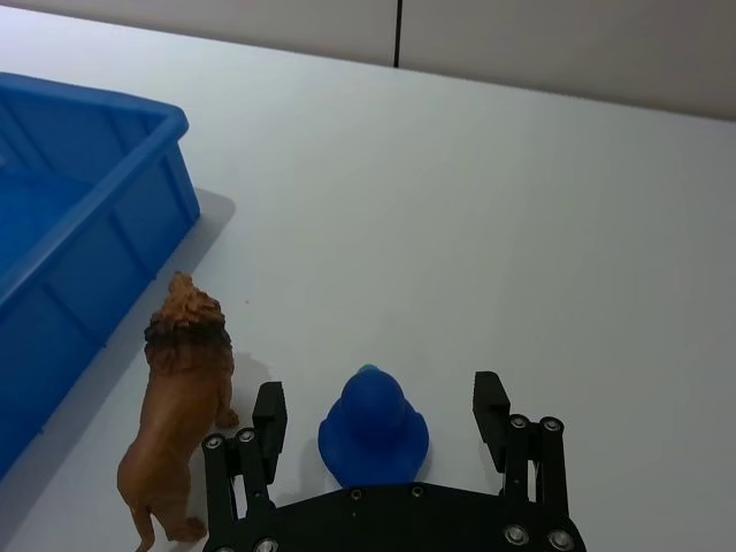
Query: How far does the camera sit from the blue box @ [69, 219] in mm? Reply in plain English.
Result: It's about 198 mm away.
Query: What distance is the brown maned lion doll @ [184, 401] from the camera at in mm? Reply in plain English.
Result: The camera is 169 mm from the brown maned lion doll @ [184, 401].
Query: I'm trying to figure out if the point at [413, 447] or the point at [455, 362] is closer to the camera. Which? Reply in plain English.
Result: The point at [413, 447] is nearer.
